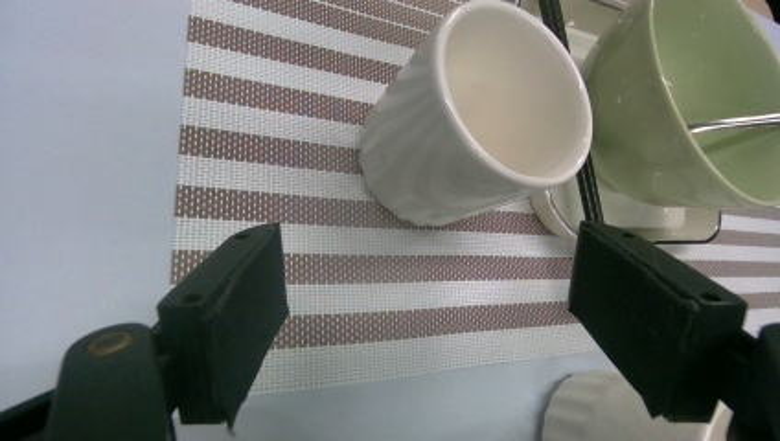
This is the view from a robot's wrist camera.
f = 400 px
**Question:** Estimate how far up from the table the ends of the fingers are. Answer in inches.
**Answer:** 2 in

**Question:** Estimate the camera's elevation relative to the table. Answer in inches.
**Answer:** 6 in

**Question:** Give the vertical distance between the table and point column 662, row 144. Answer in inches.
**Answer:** 2 in

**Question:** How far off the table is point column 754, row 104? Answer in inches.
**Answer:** 2 in

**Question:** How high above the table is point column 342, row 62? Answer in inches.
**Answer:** 0 in

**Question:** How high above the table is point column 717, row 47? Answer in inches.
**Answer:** 2 in

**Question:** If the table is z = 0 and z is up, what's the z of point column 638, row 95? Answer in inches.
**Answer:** 2 in

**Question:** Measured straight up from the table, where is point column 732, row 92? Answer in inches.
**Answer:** 2 in

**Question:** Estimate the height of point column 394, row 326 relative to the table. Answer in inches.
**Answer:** 0 in

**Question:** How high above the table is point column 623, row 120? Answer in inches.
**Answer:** 2 in

